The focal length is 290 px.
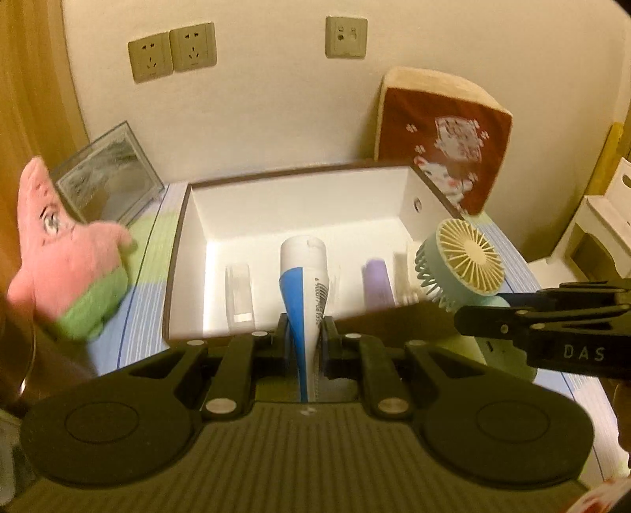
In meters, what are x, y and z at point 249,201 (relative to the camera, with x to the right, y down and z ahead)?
(-0.086, -0.073, 0.428)

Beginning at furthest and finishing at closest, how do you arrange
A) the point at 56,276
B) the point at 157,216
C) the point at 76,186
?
the point at 157,216, the point at 76,186, the point at 56,276

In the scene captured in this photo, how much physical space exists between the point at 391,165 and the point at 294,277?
1.140 feet

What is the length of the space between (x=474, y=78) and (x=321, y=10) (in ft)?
1.386

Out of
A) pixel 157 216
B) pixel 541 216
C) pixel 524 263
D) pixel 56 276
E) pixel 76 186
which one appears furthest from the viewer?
pixel 541 216

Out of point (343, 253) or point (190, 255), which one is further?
point (343, 253)

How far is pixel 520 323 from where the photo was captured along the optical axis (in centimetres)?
12.1

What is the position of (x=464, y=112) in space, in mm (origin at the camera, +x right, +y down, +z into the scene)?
(255, -224, 391)

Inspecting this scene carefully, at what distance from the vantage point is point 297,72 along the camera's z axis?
20.13 inches

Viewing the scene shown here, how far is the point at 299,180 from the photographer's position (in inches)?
16.54

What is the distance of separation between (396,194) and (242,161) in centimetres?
34.4

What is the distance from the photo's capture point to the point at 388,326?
0.865 ft

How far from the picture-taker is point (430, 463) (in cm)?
4.0

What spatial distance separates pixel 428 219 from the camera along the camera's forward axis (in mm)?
417

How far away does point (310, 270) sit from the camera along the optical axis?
5.96 inches

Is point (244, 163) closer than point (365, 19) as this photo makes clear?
No

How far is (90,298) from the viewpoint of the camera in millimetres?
293

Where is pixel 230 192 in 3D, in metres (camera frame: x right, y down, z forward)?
(-0.112, -0.083, 0.411)

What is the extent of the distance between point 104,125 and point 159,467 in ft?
2.181

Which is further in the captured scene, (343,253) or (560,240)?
(560,240)

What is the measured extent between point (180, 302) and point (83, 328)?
0.167 meters

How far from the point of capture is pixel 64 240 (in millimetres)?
275

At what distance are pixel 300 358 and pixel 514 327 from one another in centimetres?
11.4
